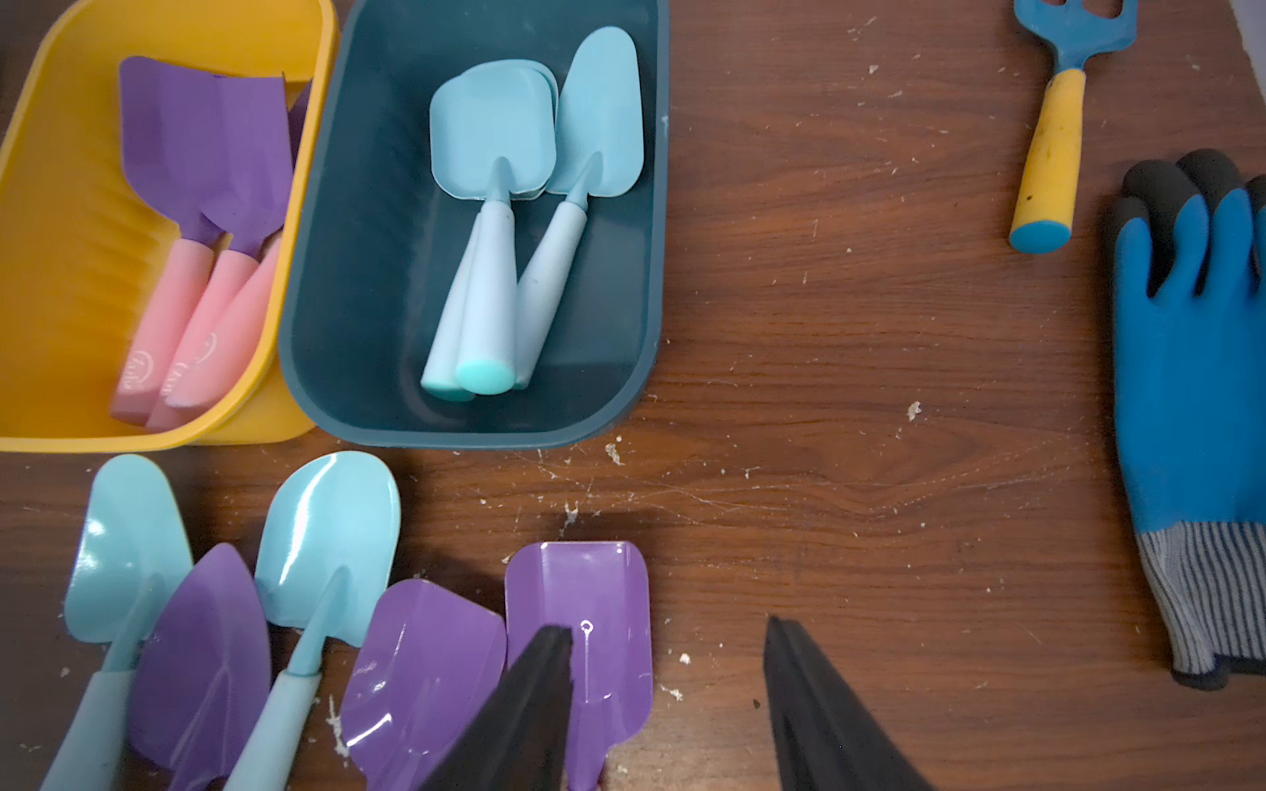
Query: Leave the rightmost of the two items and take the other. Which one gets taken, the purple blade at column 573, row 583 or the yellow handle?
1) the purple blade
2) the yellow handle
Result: 1) the purple blade
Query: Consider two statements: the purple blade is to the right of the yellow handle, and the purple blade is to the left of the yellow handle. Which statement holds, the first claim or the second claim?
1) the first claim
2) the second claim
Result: 2) the second claim
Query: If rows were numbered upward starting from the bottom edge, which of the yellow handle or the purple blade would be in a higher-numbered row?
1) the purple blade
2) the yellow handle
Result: 2) the yellow handle
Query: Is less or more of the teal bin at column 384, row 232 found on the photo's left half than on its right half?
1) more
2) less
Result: 1) more
